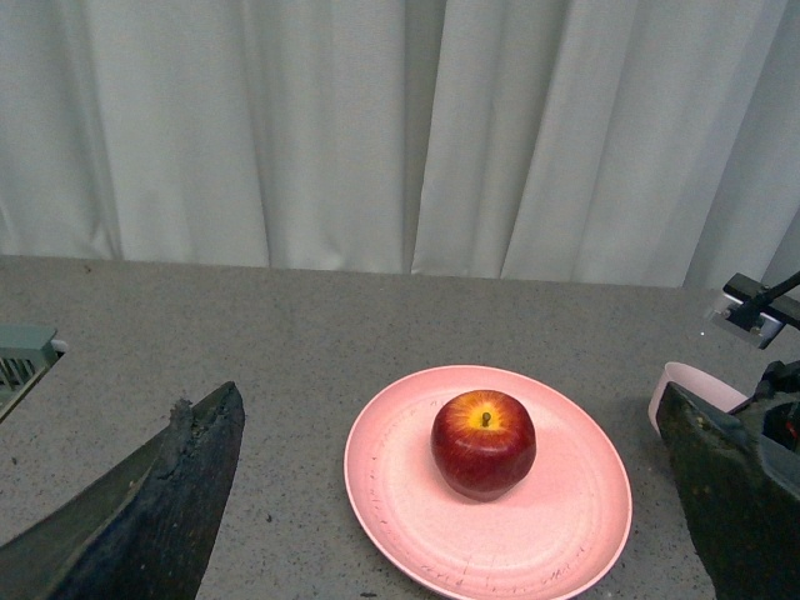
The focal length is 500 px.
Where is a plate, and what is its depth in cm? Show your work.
Location: (575, 513)
Opposite edges: (345, 482), (629, 482)
Size in the image = 629 - 345 = 284 px
True size ≈ 22.1 cm
Depth = focal length * true size / size in the image = 500 * 22.1 / 284 = 38.9 cm
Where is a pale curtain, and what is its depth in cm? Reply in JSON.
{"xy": [400, 125], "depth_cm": 59.7}
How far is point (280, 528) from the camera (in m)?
0.374
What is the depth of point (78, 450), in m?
0.427
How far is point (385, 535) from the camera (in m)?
0.359
